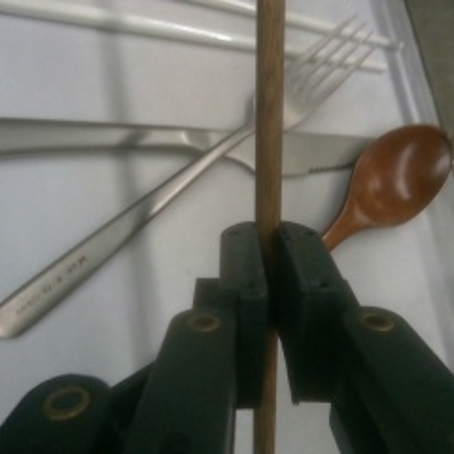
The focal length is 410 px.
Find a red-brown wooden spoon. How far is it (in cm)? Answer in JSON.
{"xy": [401, 169], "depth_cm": 18.9}
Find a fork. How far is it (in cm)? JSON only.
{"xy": [326, 63], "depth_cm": 20.9}
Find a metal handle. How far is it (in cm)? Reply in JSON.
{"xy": [46, 290], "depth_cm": 14.5}
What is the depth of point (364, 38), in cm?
21.9
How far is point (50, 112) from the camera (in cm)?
15.8
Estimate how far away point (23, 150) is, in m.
0.15
